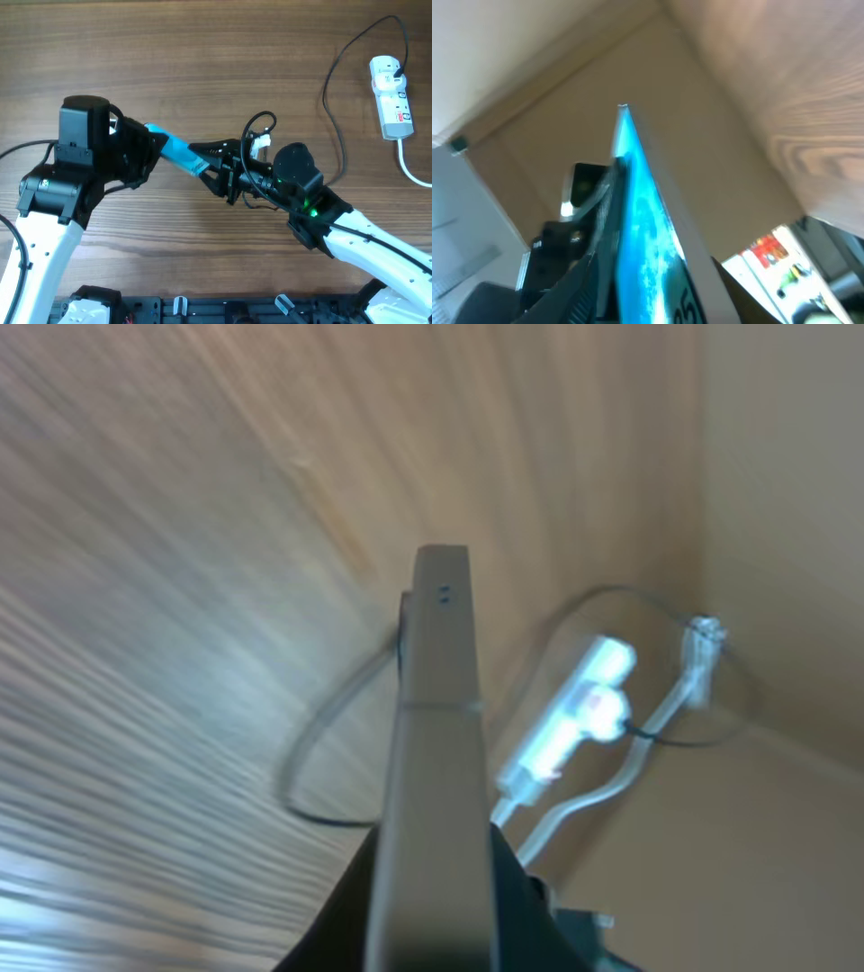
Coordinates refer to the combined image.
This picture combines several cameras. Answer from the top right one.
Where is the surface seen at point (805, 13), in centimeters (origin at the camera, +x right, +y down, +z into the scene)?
(16.7, -15.6, 30.4)

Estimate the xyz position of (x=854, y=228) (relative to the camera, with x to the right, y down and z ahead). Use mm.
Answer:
(388, 124, 541)

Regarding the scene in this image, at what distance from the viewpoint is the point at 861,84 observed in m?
0.295

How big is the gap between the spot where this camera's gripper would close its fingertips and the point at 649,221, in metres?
0.015

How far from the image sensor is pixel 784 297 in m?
2.006

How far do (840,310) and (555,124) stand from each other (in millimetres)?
1930

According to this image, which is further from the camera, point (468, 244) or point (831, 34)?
point (468, 244)

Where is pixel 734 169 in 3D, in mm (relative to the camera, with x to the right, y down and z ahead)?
(227, 20, 768)

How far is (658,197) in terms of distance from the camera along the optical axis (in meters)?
0.091

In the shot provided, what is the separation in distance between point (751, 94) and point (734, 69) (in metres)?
0.063

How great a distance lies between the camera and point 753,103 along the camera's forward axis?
2.046ft

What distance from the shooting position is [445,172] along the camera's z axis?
2.653 metres

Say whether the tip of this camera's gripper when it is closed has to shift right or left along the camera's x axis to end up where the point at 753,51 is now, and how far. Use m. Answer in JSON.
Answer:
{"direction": "right", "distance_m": 0.169}

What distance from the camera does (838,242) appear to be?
6.254 ft

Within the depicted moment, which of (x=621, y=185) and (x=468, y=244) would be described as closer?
(x=621, y=185)

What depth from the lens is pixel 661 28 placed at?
79.4cm

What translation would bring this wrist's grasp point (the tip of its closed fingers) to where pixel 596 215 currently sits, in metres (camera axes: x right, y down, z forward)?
(-0.030, -0.003, 0.077)

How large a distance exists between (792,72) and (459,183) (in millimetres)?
3047

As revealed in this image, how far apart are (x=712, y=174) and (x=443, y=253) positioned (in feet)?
8.470

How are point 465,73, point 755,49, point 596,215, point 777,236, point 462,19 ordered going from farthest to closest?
point 777,236 > point 465,73 > point 462,19 > point 755,49 > point 596,215

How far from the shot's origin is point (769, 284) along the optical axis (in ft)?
6.756

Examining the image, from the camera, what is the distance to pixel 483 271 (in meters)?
2.567

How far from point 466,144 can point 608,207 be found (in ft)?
2.992

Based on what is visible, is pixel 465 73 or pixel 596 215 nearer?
pixel 596 215

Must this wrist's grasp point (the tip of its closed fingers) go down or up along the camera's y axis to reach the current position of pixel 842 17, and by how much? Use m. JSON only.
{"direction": "up", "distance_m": 0.167}

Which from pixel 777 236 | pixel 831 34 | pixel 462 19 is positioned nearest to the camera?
pixel 831 34

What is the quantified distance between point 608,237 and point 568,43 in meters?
0.801
